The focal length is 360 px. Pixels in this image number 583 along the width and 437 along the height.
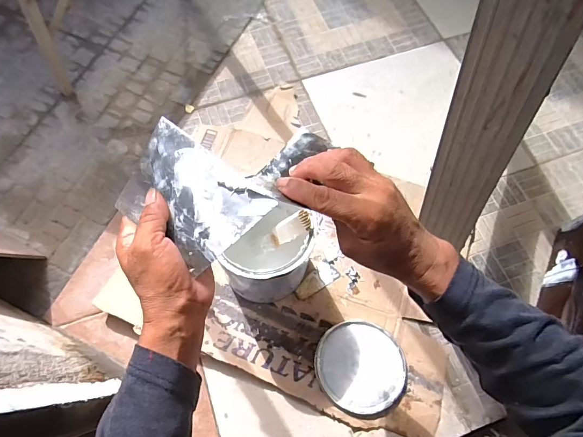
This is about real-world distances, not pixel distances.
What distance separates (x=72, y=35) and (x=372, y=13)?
843 millimetres

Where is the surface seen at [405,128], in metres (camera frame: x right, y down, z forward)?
(0.261, -0.208, 0.847)

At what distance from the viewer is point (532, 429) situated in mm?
351

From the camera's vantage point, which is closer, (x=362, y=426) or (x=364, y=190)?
(x=364, y=190)

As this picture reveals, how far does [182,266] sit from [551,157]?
90.4 centimetres

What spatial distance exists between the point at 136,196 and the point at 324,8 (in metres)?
0.935

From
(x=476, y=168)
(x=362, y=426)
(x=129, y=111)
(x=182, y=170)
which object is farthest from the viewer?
(x=129, y=111)

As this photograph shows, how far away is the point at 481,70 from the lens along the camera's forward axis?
345 millimetres

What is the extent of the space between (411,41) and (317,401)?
930 millimetres

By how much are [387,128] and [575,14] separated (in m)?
0.577

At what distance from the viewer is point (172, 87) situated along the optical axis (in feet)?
2.938

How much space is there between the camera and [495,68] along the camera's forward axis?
0.339 metres

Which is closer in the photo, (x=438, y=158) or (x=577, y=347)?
(x=577, y=347)

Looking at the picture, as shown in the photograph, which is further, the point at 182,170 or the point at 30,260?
the point at 30,260

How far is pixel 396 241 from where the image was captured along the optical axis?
0.305 metres

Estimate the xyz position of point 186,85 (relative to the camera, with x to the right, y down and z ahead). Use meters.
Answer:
(-0.271, -0.340, 0.900)

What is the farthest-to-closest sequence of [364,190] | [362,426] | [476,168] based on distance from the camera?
1. [362,426]
2. [476,168]
3. [364,190]

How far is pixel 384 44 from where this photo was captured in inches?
38.40

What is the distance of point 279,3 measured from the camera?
40.38 inches

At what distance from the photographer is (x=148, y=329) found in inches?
11.33

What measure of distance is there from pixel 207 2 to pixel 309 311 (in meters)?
0.923

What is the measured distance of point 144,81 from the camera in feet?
2.959

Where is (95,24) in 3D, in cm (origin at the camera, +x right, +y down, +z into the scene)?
(-55.6, -54.8, 98.2)
